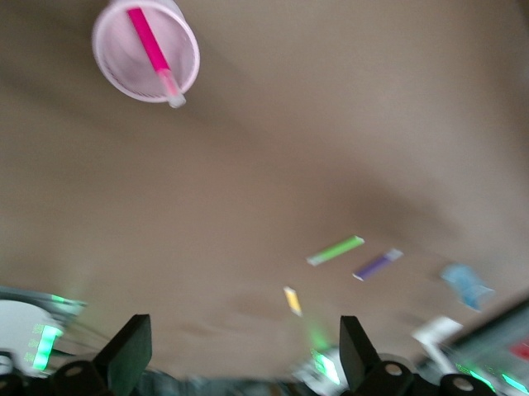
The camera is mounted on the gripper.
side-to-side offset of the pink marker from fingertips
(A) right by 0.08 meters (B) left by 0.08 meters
B
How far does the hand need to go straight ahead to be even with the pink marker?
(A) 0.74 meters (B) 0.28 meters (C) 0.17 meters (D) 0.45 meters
C
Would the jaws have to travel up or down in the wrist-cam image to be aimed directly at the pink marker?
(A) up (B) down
A
